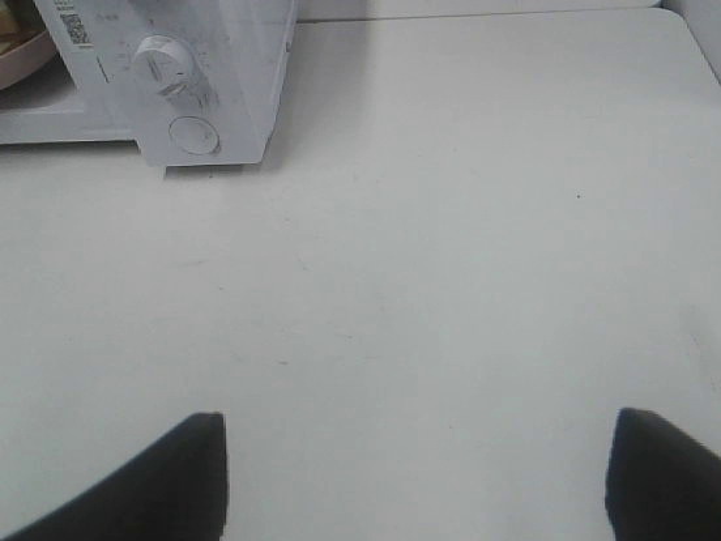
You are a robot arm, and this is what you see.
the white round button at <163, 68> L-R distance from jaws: left by 16.0 centimeters
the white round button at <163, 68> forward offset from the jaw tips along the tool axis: 36.0 centimeters
